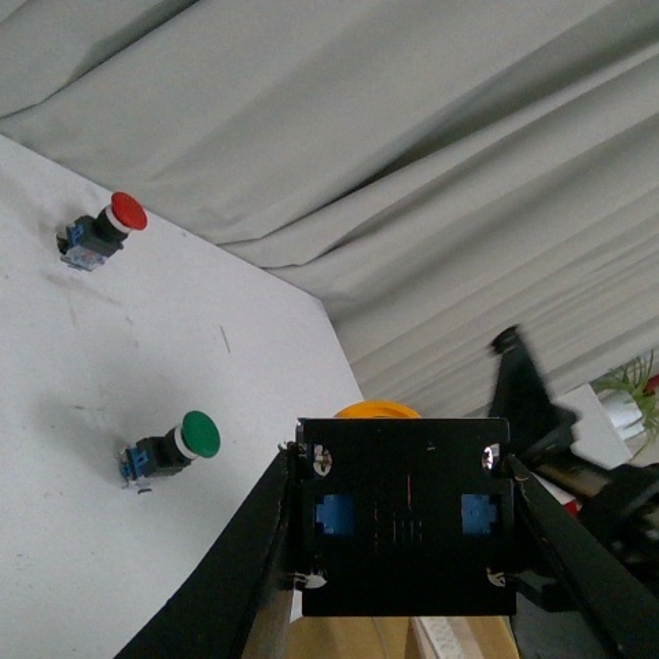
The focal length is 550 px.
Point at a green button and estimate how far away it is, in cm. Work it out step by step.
Location: (201, 438)
Edges: (200, 412), (200, 455)
Size in pixels = 455 − 412 = 43 px
Actual size ≈ 3.2 cm
Distance from the camera = focal length × actual size / size in pixels = 550 × 3.2 / 43 = 40.9 cm
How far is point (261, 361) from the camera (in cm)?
72.4
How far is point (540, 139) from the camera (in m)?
0.72
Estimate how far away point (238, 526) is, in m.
0.08
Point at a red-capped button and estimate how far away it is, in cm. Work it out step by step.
Location: (128, 212)
Edges: (113, 196), (144, 227)
Size in pixels = √((144 − 113)² + (227 − 196)²) = 44 px
Actual size ≈ 3.5 cm
Distance from the camera = focal length × actual size / size in pixels = 550 × 3.5 / 44 = 43.8 cm
